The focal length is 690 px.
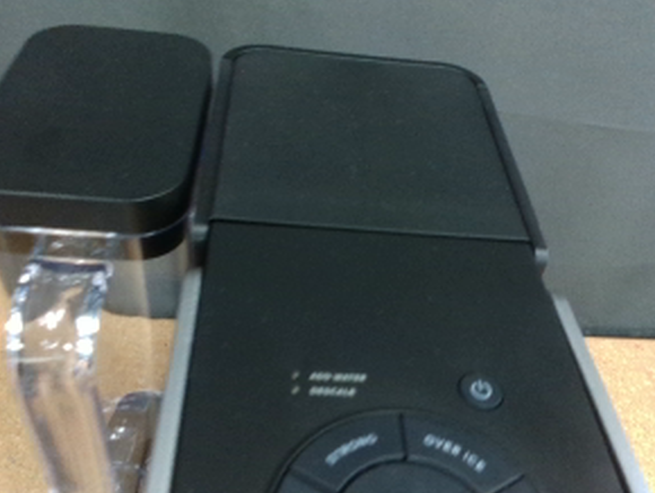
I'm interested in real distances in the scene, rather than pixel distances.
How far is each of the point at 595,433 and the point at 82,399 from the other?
6.33 inches

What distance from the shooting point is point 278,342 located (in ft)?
0.62

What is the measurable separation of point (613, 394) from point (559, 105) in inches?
9.76

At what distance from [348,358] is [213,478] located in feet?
0.16

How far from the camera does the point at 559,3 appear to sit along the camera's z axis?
0.47 metres

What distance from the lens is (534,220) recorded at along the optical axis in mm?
246

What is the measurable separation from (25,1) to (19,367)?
0.30m

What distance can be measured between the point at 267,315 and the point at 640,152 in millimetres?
437

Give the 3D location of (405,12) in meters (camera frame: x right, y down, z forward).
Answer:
(0.051, -0.154, 0.457)

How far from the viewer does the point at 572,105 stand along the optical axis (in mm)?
509

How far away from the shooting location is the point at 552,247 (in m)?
0.58

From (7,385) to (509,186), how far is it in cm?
42.1

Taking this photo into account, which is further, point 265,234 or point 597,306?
point 597,306

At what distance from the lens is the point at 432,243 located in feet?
0.75

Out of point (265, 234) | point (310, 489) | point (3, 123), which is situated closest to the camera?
point (310, 489)

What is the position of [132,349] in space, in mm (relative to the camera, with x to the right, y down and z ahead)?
(-76, 40, 274)

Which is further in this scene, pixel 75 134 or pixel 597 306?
pixel 597 306

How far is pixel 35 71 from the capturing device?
277 millimetres

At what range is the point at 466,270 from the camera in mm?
222

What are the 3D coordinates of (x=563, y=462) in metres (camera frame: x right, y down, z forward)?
(0.059, 0.054, 0.172)

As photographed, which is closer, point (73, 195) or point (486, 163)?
point (73, 195)

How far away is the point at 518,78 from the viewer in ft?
1.63

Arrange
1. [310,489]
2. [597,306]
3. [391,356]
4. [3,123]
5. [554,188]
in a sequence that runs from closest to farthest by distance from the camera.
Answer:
[310,489]
[391,356]
[3,123]
[554,188]
[597,306]
